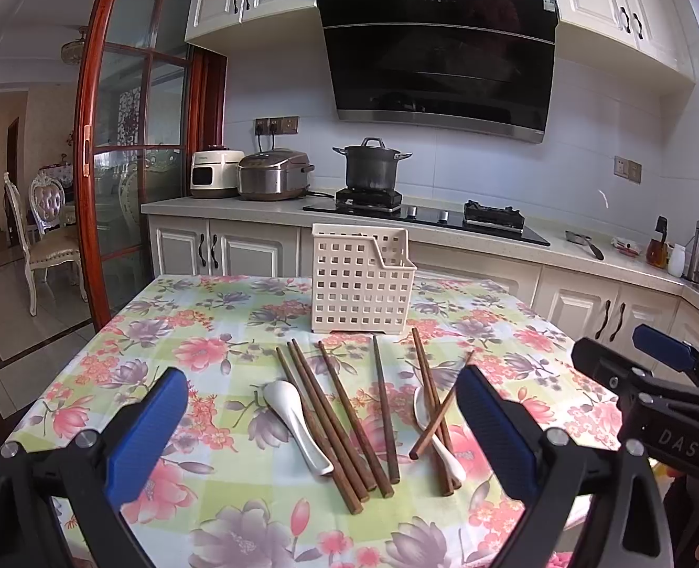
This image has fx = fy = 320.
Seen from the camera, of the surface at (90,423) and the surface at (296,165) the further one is the surface at (296,165).
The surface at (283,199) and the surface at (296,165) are 15.7 centimetres apart.
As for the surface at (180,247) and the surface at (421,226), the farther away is the surface at (180,247).
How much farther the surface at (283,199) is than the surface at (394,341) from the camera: 81.5 centimetres.
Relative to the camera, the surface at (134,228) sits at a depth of 133.8 centimetres.
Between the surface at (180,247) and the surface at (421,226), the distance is 94.6 centimetres.
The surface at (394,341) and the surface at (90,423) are 41.2 centimetres apart.
